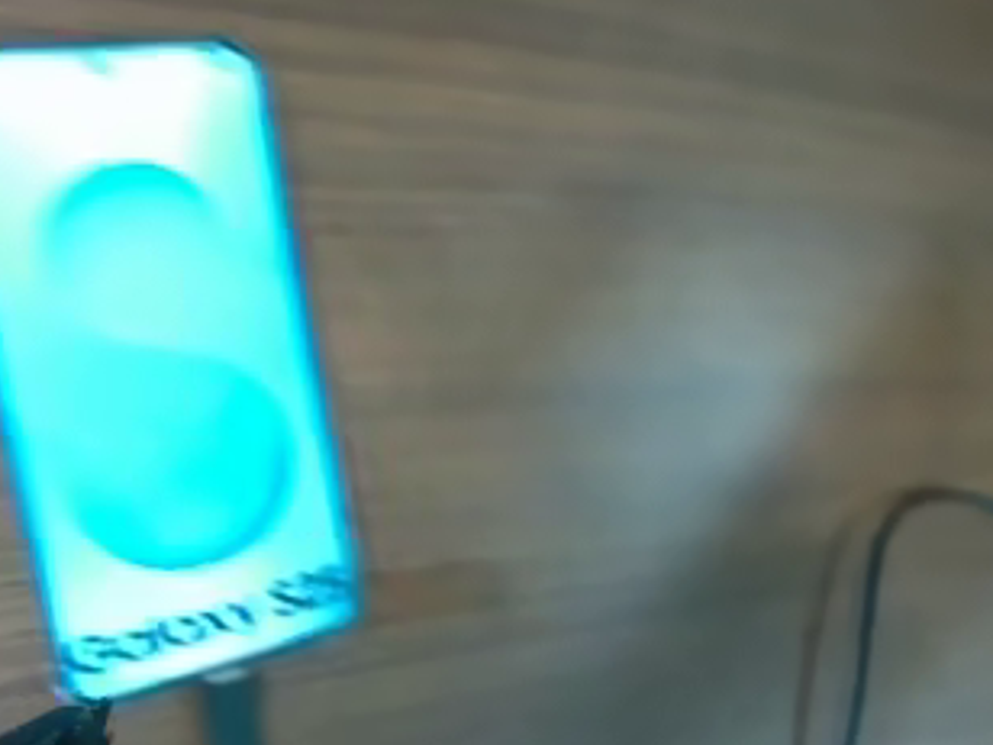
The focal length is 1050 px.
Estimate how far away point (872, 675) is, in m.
0.38
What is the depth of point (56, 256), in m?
0.23
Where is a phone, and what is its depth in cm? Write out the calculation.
Pixel: (95, 143)
Opposite edges: (81, 46), (202, 673)
Span in the image = √((202 − 81)² + (673 − 46)²) = 639 px
True span ≈ 14.4 cm
Depth = focal length × true span ÷ span in the image = 1050 × 14.4 ÷ 639 = 23.7 cm
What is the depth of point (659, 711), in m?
0.33
